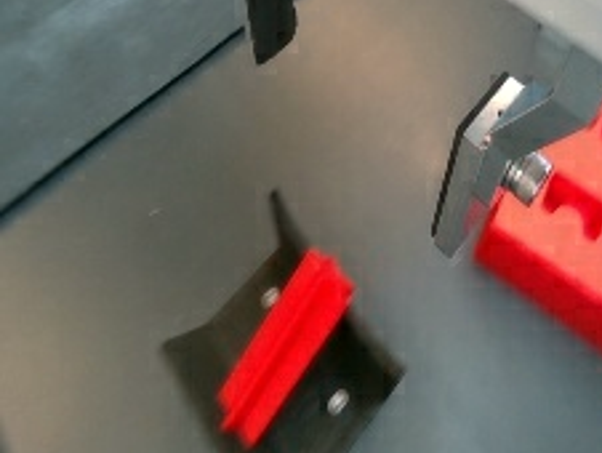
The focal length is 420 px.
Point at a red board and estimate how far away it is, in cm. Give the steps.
Pixel: (318, 297)
Opposite edges: (259, 334), (308, 365)
Apparent size = √((308 − 259)² + (365 − 334)²) = 58 px
True size ≈ 3.5 cm
Distance from the camera = focal length × true size / apparent size = 420 × 3.5 / 58 = 25.3 cm
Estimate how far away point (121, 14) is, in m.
0.361
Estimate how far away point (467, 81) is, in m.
0.403
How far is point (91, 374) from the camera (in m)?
0.302
